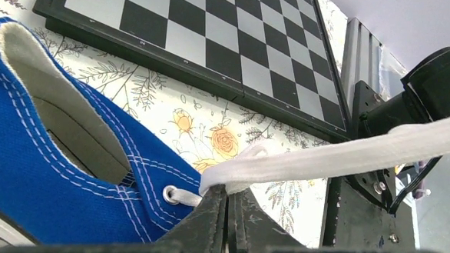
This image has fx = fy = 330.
the shoe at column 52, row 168 camera distance - 128 millimetres
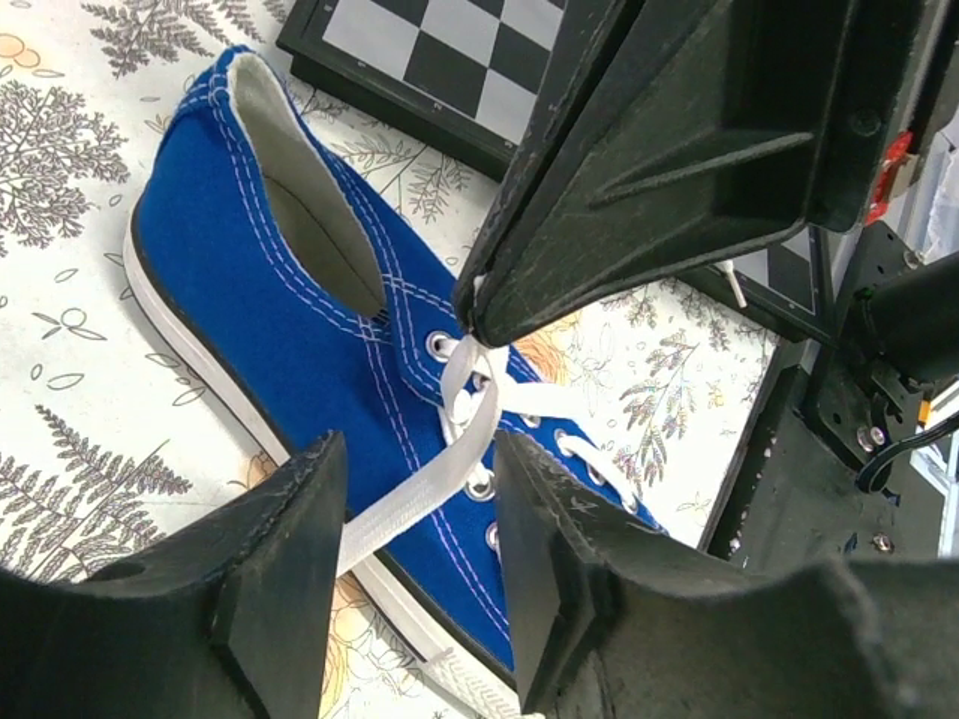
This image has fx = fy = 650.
the shoe camera distance - 171 millimetres
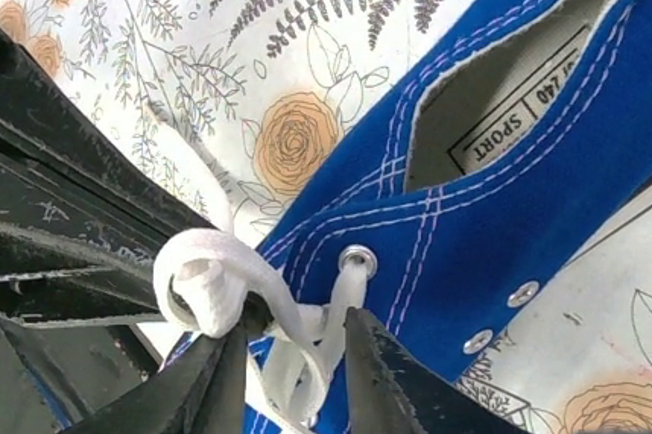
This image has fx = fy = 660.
the blue sneaker camera distance - 124 millimetres
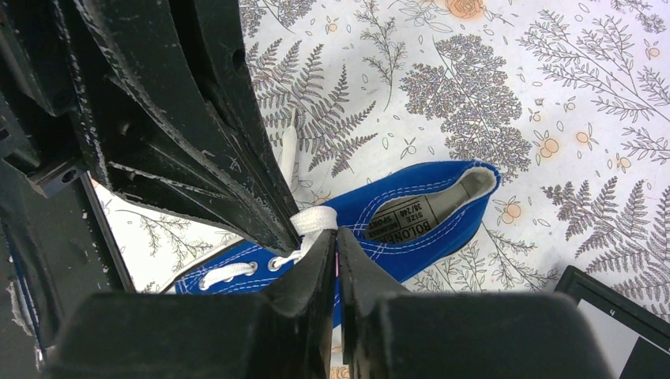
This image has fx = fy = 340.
the blue sneaker camera distance - 234 millimetres
